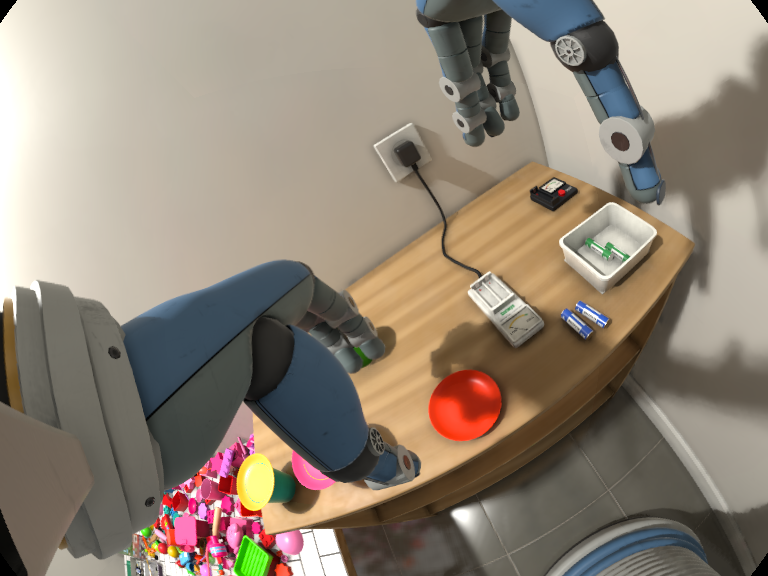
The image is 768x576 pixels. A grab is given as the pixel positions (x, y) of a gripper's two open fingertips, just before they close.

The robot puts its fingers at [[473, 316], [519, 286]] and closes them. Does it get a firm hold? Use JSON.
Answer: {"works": true}

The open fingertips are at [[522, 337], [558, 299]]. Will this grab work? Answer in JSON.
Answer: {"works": false, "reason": "finger_hits_object"}

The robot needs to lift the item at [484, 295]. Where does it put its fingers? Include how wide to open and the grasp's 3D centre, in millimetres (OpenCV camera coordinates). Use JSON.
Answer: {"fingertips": [[483, 324], [523, 293]], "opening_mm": 73, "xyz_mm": [167, 29, 366]}

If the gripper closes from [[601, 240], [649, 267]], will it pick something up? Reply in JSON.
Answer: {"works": true}

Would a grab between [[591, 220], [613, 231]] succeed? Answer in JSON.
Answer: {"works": true}

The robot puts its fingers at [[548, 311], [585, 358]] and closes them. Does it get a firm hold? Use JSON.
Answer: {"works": false, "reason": "slips"}

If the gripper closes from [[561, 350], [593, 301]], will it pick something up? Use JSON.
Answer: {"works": false, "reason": "blocked"}

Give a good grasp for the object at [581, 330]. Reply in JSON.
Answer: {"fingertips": [[561, 309], [593, 344]]}

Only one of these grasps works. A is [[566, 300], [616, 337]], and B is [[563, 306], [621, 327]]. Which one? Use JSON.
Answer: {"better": "A", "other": "blocked"}

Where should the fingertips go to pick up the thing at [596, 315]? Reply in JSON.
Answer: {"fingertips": [[569, 305], [614, 329]]}

